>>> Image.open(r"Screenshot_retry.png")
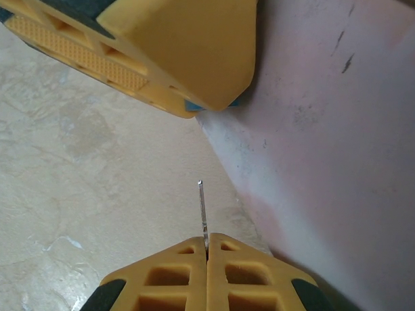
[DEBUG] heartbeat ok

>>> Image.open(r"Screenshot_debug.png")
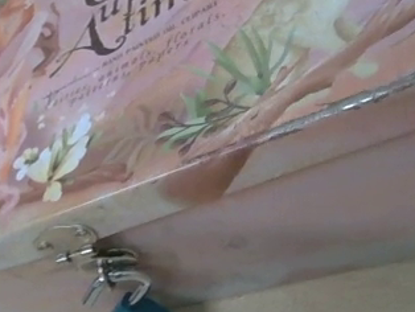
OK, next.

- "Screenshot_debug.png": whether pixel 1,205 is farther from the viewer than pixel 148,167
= Yep
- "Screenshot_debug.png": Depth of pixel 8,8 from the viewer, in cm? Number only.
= 25.1
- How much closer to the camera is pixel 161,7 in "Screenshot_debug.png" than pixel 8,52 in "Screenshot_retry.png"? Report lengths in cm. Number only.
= 12.6
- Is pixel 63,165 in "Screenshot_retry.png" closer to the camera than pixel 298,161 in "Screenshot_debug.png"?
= Nope
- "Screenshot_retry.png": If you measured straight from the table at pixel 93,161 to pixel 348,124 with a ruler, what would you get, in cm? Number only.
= 20.4
